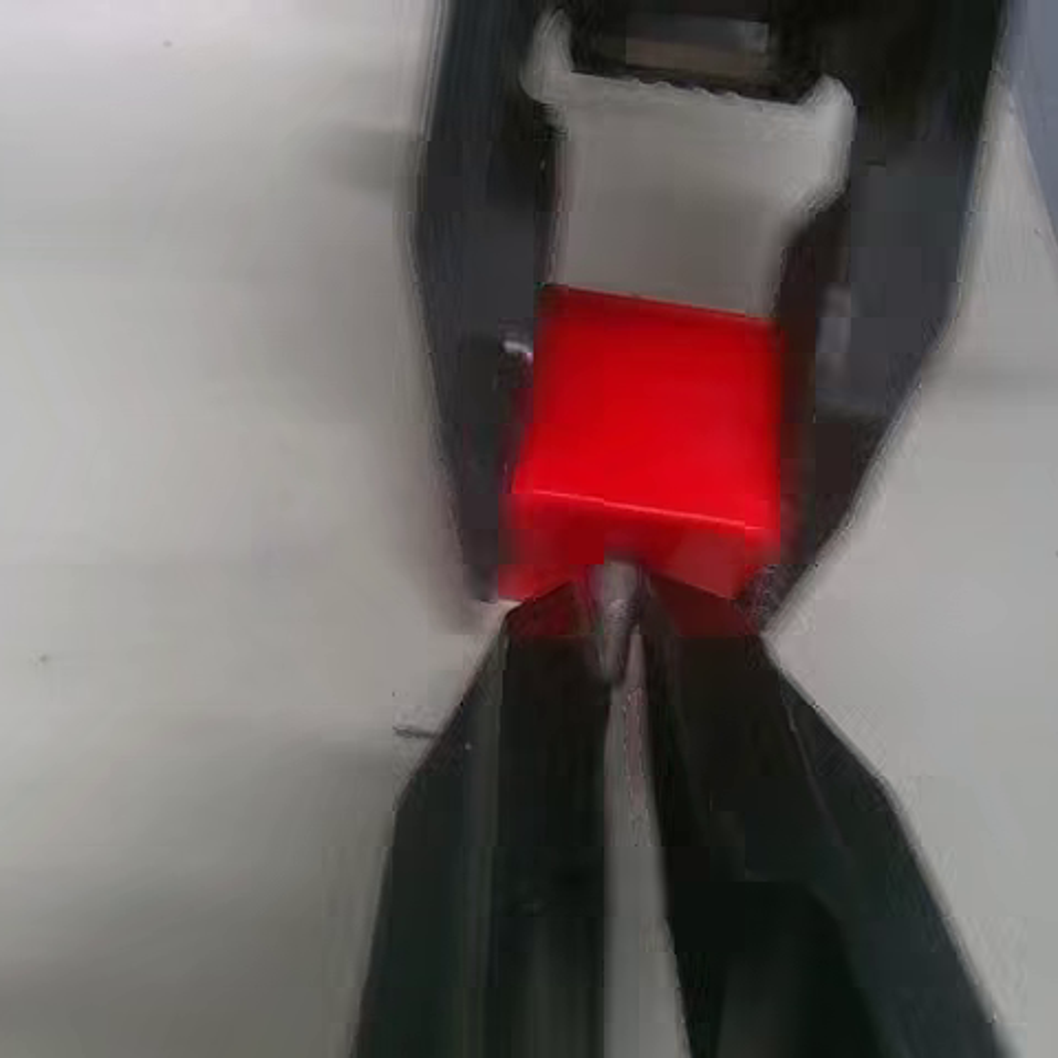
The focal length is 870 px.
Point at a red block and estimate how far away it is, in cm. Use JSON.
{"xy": [649, 446], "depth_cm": 9.1}
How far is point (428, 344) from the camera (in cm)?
9.0
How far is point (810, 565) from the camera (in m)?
0.09
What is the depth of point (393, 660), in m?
0.11
